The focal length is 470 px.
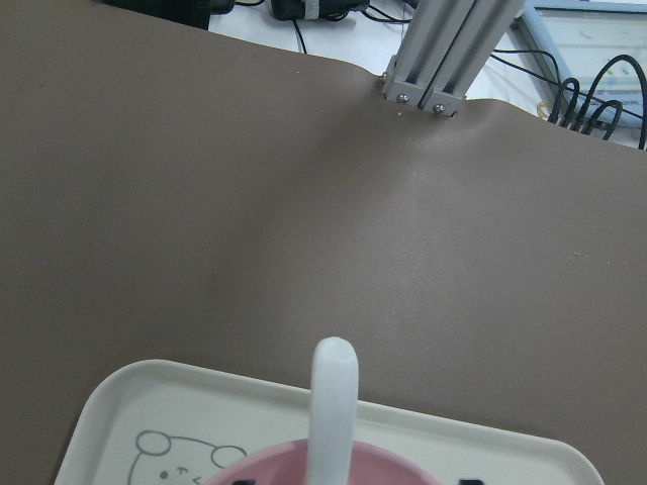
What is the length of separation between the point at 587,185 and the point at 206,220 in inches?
12.97

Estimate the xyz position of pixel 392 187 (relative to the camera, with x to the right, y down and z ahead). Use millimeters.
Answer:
(54, -46, 370)

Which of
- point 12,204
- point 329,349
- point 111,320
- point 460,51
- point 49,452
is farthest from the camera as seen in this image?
point 460,51

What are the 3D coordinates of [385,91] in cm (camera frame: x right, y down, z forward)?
(5.4, -13.4, 41.1)

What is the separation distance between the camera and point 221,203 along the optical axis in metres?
0.332

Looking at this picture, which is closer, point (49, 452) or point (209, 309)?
point (49, 452)

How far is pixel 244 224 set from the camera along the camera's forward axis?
32.8 cm

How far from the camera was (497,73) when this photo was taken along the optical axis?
617 millimetres

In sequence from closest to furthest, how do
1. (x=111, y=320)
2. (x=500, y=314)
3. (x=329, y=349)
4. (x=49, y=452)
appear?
(x=329, y=349) < (x=49, y=452) < (x=111, y=320) < (x=500, y=314)

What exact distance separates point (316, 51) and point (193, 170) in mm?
316

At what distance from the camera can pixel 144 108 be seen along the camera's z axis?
0.355 metres

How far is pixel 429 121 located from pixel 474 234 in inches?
4.46

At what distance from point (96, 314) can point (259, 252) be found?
107 millimetres

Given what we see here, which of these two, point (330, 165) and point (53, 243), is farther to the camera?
point (330, 165)

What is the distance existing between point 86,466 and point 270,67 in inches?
12.61

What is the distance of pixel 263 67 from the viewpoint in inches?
15.75

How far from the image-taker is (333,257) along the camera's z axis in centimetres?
33.0

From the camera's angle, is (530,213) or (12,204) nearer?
(12,204)

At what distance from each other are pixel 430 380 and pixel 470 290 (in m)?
0.076

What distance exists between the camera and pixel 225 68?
39.1 cm

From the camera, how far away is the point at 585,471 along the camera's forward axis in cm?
28.7

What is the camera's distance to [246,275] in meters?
0.311

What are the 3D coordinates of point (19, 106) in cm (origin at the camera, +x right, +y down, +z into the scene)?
(-21.7, -9.9, 33.4)
